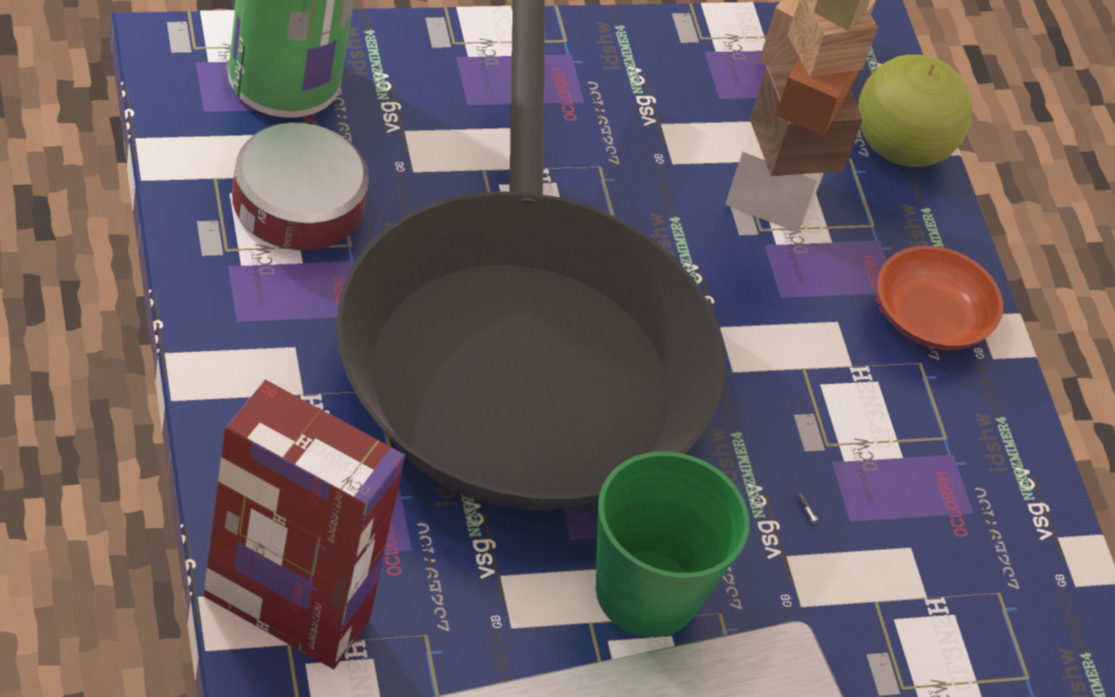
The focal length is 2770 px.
the box located at [300, 523] ↔ the block located at [829, 41] distance:
0.5m
distant one of the box located at [300, 523], the pan located at [527, 330]:
the pan
the cup located at [666, 534] camera range:
1.6m
viewer distance to pixel [718, 543]:
1.6m
spatial distance the pan located at [527, 330] to the cup located at [666, 534]:
0.2m
farther from viewpoint pixel [49, 434] vs pixel [298, 383]:
pixel [49, 434]
depth reading for the block located at [829, 41]:
1.7m
